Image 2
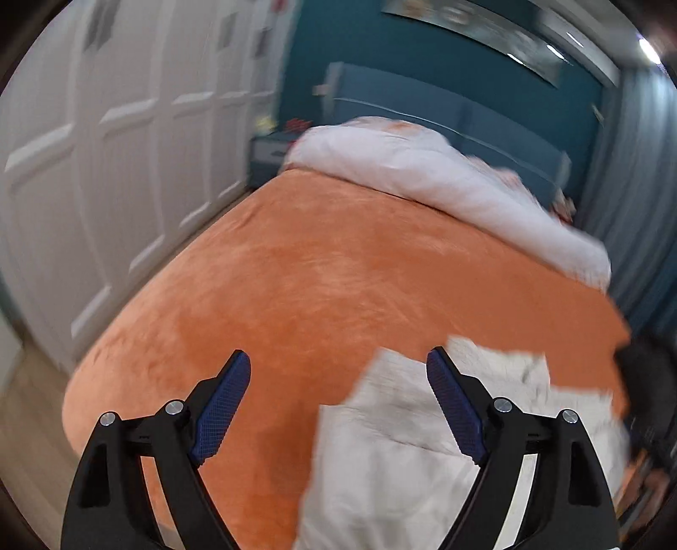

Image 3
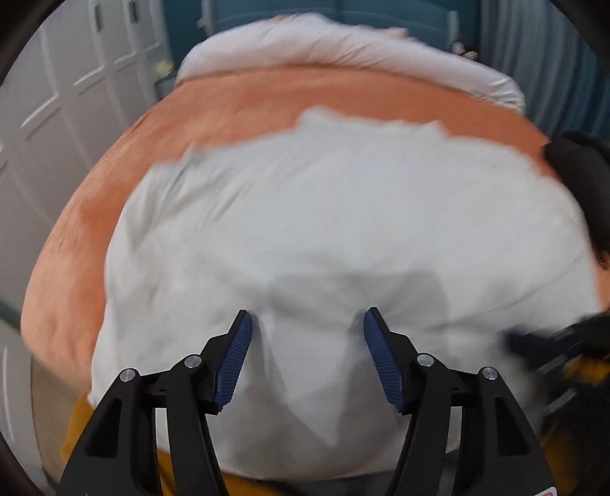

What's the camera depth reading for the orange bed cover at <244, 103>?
45.7 centimetres

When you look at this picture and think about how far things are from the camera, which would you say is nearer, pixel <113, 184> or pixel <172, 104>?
Pixel <113, 184>

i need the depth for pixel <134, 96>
99.8 centimetres

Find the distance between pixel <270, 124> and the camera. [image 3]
37.3 centimetres

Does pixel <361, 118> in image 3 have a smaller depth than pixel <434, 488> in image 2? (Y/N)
N

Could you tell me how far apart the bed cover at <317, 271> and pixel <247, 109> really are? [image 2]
152.2 centimetres

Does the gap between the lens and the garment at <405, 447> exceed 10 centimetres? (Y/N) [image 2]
Y

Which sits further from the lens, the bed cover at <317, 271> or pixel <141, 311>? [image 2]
The bed cover at <317, 271>

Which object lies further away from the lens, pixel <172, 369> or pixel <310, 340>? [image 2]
Pixel <310, 340>

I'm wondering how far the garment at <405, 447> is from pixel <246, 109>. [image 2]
185.7 centimetres

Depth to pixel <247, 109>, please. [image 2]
136.9 centimetres

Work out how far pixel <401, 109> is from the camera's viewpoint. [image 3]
44.3 centimetres

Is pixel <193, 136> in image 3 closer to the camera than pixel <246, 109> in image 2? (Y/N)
Y

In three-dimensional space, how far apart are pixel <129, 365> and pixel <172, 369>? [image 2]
7.1 centimetres

